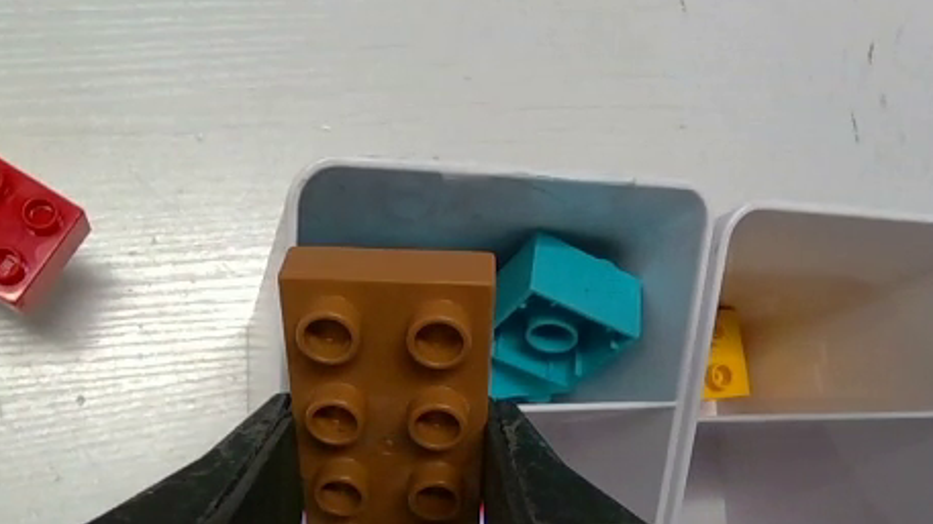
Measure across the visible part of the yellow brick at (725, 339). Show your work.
Physical span ~ 3.3 cm
Edge pixels: (725, 308), (725, 398)
Span in the image = 398 - 308 = 90 px
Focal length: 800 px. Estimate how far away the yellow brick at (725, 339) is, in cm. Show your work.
Distance from the camera = focal length * physical span / span in the image = 800 * 3.3 / 90 = 29.3 cm
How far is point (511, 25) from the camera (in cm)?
33.1
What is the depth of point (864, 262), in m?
0.229
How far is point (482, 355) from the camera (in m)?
0.122
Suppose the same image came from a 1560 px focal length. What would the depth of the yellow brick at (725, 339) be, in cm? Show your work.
Distance from the camera = focal length * physical span / span in the image = 1560 * 3.3 / 90 = 57.2 cm
